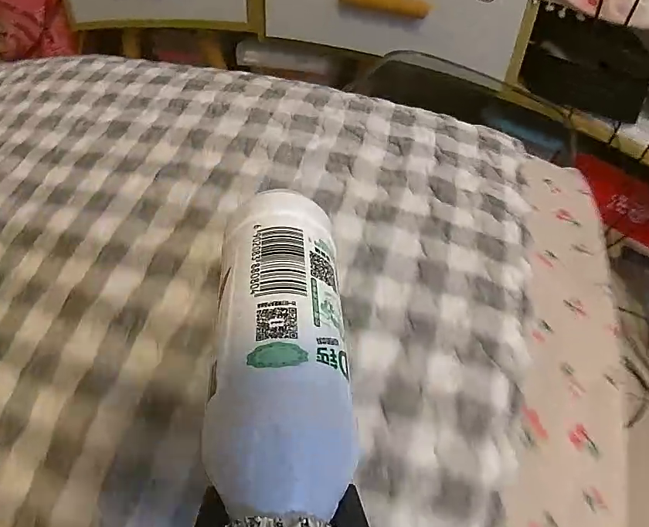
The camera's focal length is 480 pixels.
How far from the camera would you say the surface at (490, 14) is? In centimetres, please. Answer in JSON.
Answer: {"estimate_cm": 55.4}
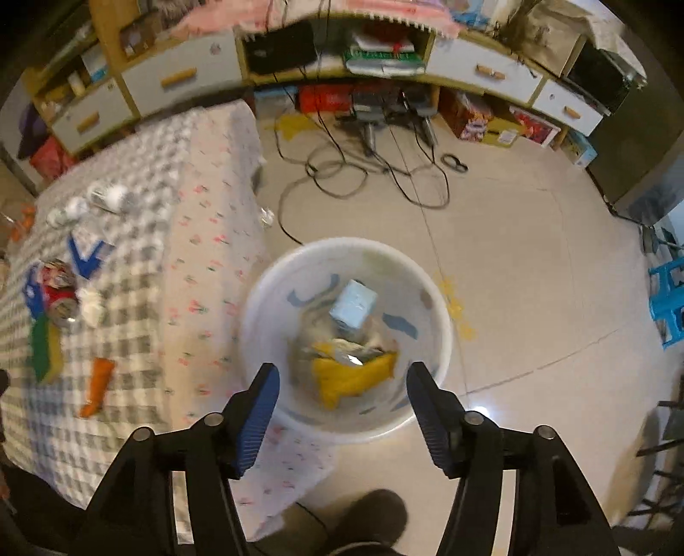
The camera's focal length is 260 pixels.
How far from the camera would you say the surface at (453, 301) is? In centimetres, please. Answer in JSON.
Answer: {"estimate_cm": 56.6}
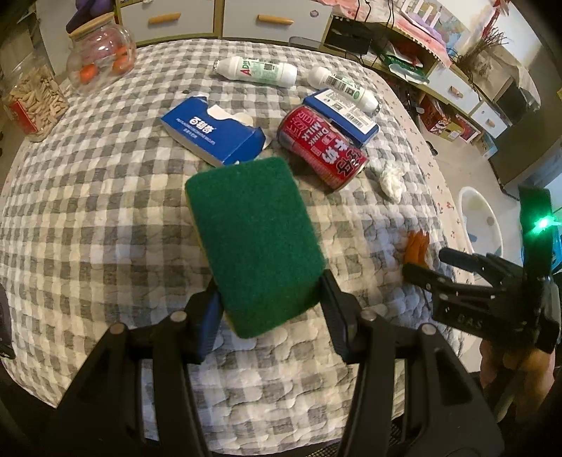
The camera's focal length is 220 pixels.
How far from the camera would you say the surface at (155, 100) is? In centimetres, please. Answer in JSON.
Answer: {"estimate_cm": 21.9}
